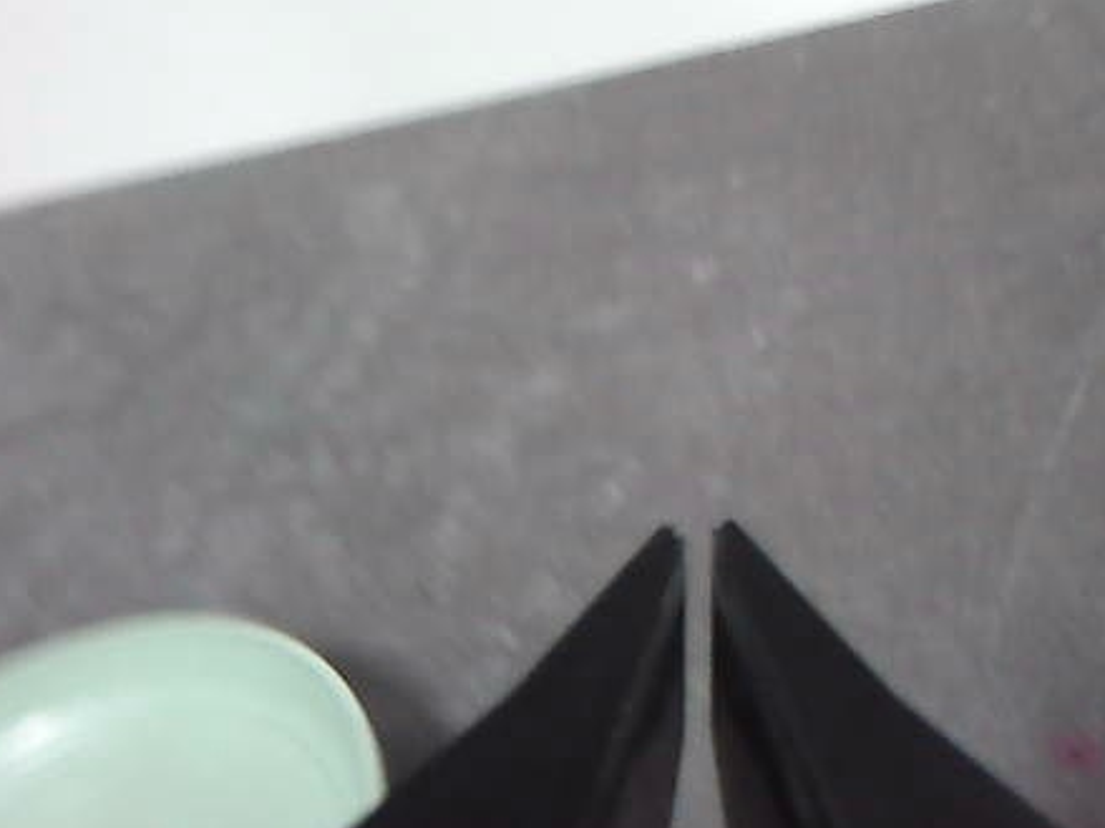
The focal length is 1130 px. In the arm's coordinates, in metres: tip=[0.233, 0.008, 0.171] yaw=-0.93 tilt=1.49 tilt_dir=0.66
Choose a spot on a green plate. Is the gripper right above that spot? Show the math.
Green plate: at (104, 761)
Where the gripper would land: below the image
Error right in the image ≈ -0.211 m
Error up in the image ≈ 0.132 m
Image right, in the arm's axes = (cos(yaw), sin(yaw)) = (cos(-0.93), sin(-0.93)) = (0.598, -0.802)
Image up, in the arm's axes = (-sin(yaw), cos(yaw)) = (0.802, 0.598)
Move = error right * image right + error up * image up = -0.211 * (0.598, -0.802) + 0.132 * (0.802, 0.598) = (-0.020, 0.248) m
Goal = tip + move = (0.233, 0.008) + (-0.020, 0.248) = (0.213, 0.256) m
Distance to move = sqrt((-0.020)^2 + 0.248^2) = 0.249 m
Lined up (within 0.02 m)? 0.249 >= 0.02, so no
